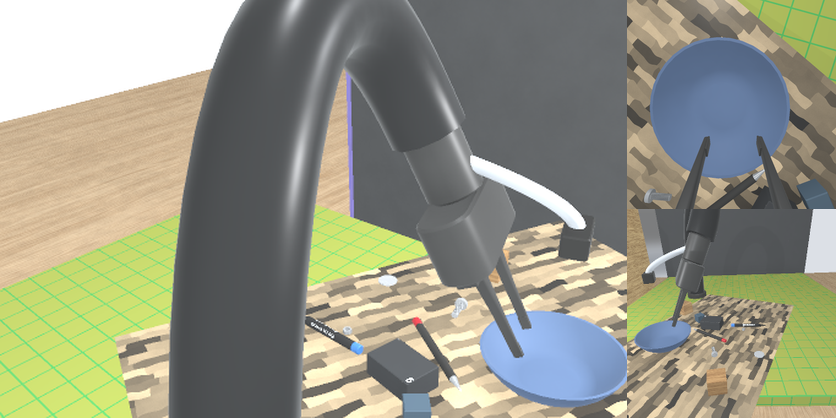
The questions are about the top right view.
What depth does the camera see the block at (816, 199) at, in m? Estimated at 0.142 meters.
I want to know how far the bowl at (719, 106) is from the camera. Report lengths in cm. Close to 16.9 centimeters.
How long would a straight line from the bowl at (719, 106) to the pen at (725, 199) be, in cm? About 11.9 centimeters apart.
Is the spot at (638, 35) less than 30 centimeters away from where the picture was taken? yes
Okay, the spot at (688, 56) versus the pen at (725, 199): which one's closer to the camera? The spot at (688, 56) is in front.
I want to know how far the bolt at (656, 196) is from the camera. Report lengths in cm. Maybe 17.4 centimeters.
